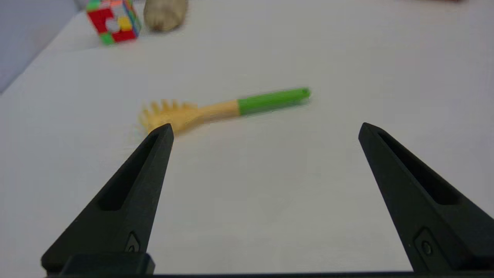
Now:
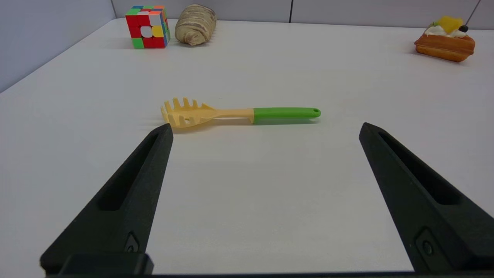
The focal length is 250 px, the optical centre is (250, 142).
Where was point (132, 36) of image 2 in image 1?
[99, 32]
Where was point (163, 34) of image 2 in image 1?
[131, 25]
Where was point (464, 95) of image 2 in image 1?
[466, 45]
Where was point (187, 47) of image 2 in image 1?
[160, 34]
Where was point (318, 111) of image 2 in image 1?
[307, 91]
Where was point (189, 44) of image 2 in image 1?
[162, 30]
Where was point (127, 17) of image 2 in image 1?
[88, 13]
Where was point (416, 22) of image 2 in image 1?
out of view
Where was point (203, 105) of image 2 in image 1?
[183, 105]
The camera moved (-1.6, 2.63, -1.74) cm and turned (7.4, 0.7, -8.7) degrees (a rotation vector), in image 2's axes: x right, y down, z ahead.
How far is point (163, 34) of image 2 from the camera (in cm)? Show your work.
Same point in image 1: (131, 25)
Lens distortion: small
With the camera's turn undone = (131, 25) rotated by (-7.4, -0.7, 8.7) degrees = (150, 46)
Disparity in x = 150 - 163 = -13 px
Pixels from centre = 150 - 250 = -100 px
Depth = (focal length × move right - pixels from centre × move ahead) / disparity = (250 × (-1.6) - (-100) × (-1.74)) / (-13) = (-400 - 174) / (-13) = -574 / (-13) = 44.2 cm
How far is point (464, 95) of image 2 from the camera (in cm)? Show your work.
Same point in image 1: (466, 45)
Lens distortion: small
With the camera's turn undone = (466, 45) rotated by (-7.4, -0.7, 8.7) degrees = (463, 113)
Disparity in y = 113 - 95 = 18 px
Pixels from centre = 113 - 142 = -29 px
Depth = (focal length × move down - pixels from centre × move ahead) / disparity = (250 × 2.63 - (-29) × (-1.74)) / 18 = (657.5 - 50.46) / 18 = 607.04 / 18 = 33.7 cm
